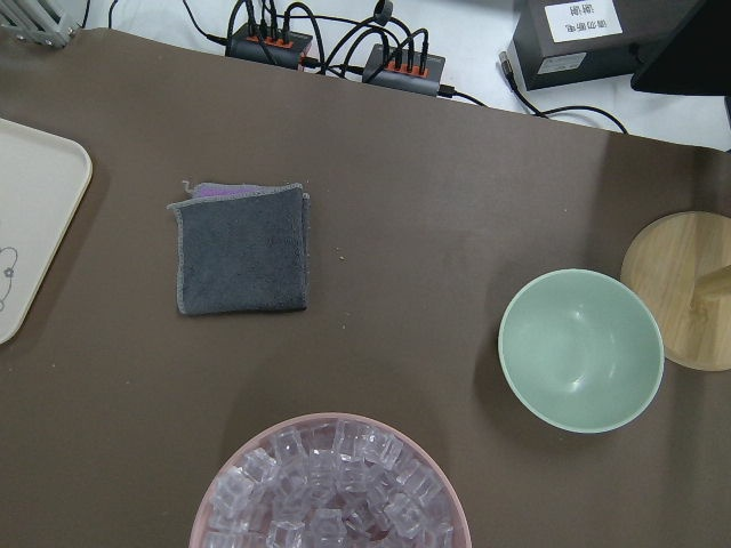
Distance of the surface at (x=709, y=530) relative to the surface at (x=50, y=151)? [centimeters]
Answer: 72.1 cm
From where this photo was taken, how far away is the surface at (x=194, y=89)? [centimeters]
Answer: 56.2 cm
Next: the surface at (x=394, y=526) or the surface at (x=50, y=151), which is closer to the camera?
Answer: The surface at (x=394, y=526)
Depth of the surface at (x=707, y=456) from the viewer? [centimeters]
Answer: 46.6 cm
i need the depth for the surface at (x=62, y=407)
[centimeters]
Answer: 49.1 cm
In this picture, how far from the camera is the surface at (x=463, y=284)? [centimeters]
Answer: 50.7 cm
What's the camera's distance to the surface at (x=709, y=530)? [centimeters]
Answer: 45.1 cm
